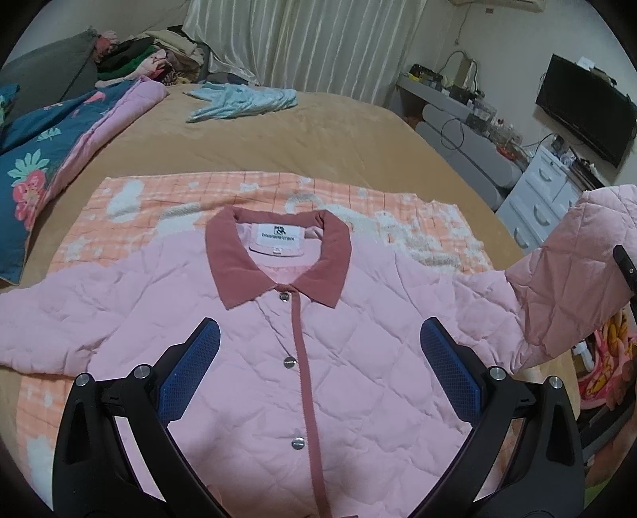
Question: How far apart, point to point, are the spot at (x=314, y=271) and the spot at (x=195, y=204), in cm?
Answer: Straight line: 27 centimetres.

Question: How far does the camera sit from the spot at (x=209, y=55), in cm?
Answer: Roughly 155 centimetres.

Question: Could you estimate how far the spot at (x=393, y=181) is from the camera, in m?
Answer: Approximately 0.66 metres.

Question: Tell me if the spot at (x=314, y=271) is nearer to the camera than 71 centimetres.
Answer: Yes.

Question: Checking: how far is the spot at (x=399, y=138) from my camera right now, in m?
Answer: Approximately 0.98 metres.

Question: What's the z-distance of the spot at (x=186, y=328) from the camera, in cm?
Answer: Looks like 26 centimetres.

